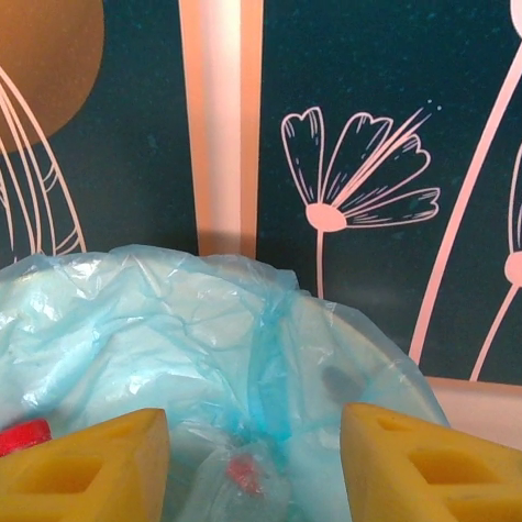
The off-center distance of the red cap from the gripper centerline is 126 millimetres left.
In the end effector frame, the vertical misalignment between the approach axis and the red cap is 119 millimetres down.
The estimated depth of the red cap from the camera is 240 millimetres.
